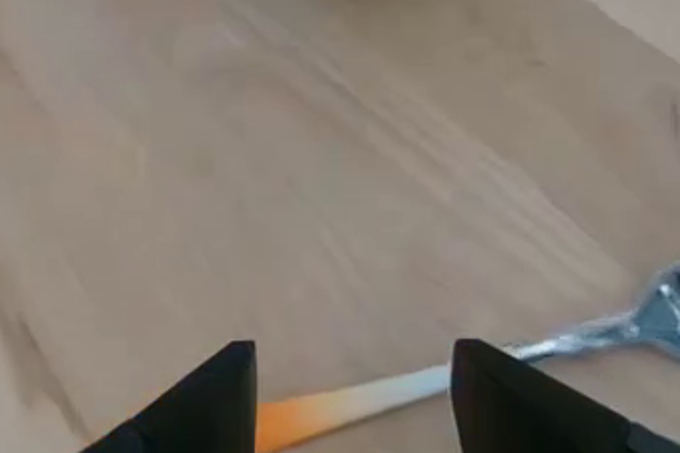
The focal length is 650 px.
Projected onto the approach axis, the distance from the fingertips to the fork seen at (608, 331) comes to 4.3 cm.
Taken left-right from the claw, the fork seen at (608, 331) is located 6.6 cm to the right.
